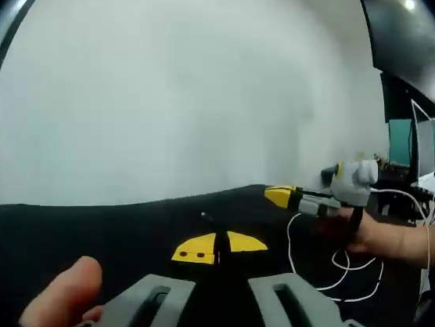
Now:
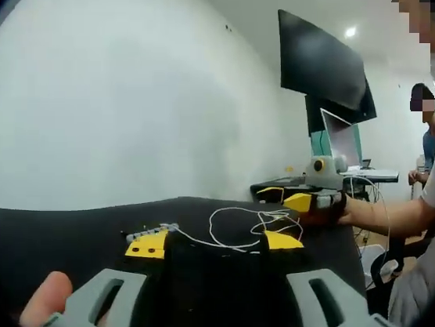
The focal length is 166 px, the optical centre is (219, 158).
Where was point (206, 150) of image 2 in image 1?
[283, 131]
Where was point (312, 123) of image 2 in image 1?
[389, 108]
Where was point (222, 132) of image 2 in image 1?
[299, 110]
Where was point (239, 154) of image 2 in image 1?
[314, 134]
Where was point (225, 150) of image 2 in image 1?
[302, 131]
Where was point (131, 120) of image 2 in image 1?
[196, 99]
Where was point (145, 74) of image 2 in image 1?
[207, 46]
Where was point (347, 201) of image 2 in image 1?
moved
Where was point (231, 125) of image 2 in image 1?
[307, 101]
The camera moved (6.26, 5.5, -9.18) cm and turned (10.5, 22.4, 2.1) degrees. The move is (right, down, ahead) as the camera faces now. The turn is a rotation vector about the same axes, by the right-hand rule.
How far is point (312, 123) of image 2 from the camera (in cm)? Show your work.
Same point in image 1: (389, 108)
Lens distortion: too large to triangulate
Estimated depth ≈ 100.3 cm
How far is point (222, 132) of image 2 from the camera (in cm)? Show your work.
Same point in image 1: (299, 110)
Lens distortion: too large to triangulate
Estimated depth ≈ 105.1 cm
